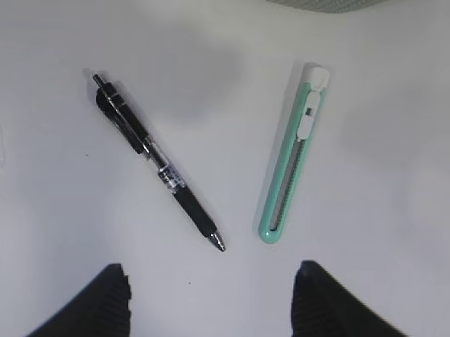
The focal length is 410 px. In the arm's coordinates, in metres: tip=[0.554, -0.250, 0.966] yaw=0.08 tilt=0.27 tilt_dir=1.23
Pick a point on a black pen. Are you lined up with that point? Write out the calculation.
Black pen: pixel (110, 102)
Where the gripper would land: (176, 180)
Error right in the image ≈ -0.042 m
Error up in the image ≈ 0.052 m
Image right, in the arm's axes = (cos(yaw), sin(yaw)) = (cos(0.08), sin(0.08)) = (0.997, 0.080)
Image up, in the arm's axes = (-sin(yaw), cos(yaw)) = (-0.080, 0.997)
Move = error right * image right + error up * image up = -0.042 * (0.997, 0.080) + 0.052 * (-0.080, 0.997) = (-0.046, 0.048) m
New position = tip + move = (0.554, -0.250) + (-0.046, 0.048) = (0.508, -0.202) m
Length of the move = sqrt((-0.046)^2 + 0.048^2) = 0.066 m
Lined up (within 0.02 m)? 0.066 >= 0.02, so no
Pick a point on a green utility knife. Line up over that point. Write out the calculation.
Green utility knife: pixel (315, 76)
Where the gripper would land: (176, 180)
Error right in the image ≈ 0.097 m
Error up in the image ≈ 0.069 m
Image right, in the arm's axes = (cos(yaw), sin(yaw)) = (cos(0.08), sin(0.08)) = (0.997, 0.080)
Image up, in the arm's axes = (-sin(yaw), cos(yaw)) = (-0.080, 0.997)
Move = error right * image right + error up * image up = 0.097 * (0.997, 0.080) + 0.069 * (-0.080, 0.997) = (0.091, 0.077) m
New position = tip + move = (0.554, -0.250) + (0.091, 0.077) = (0.645, -0.173) m
Length of the move = sqrt(0.091^2 + 0.077^2) = 0.119 m
Lined up before the move (within 0.02 m)? 0.119 >= 0.02, so no
